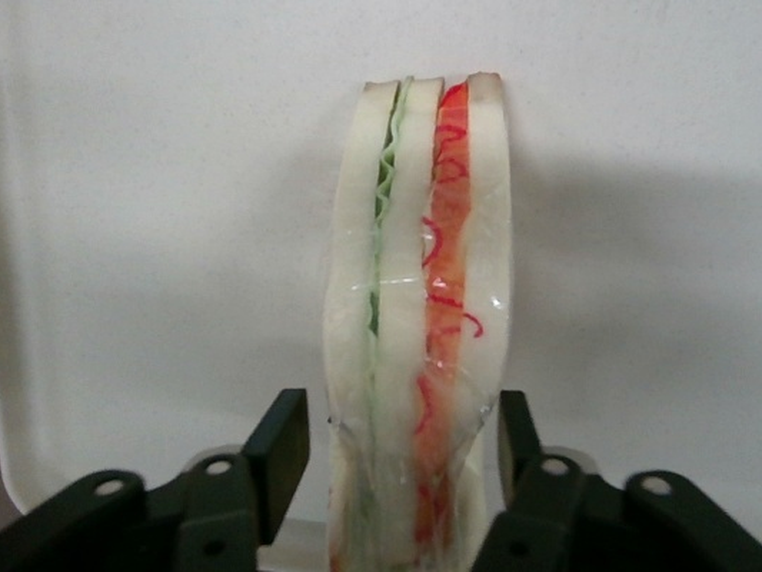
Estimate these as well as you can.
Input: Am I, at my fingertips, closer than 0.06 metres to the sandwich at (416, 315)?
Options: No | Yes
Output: Yes
